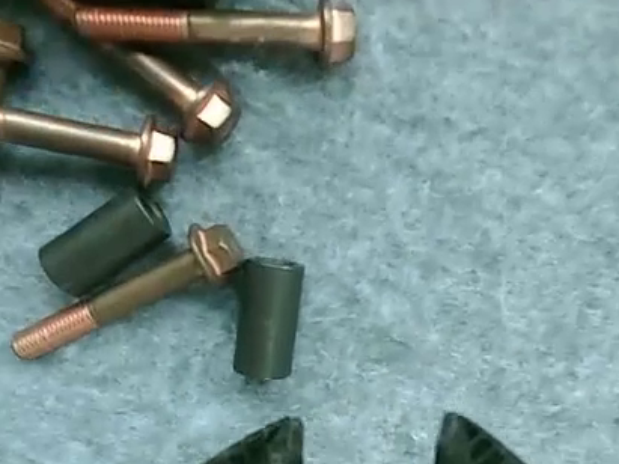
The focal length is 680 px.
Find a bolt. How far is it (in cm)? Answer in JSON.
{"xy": [214, 253], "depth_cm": 19.2}
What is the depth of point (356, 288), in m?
0.21
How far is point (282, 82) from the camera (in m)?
0.20
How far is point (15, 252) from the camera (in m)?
0.20
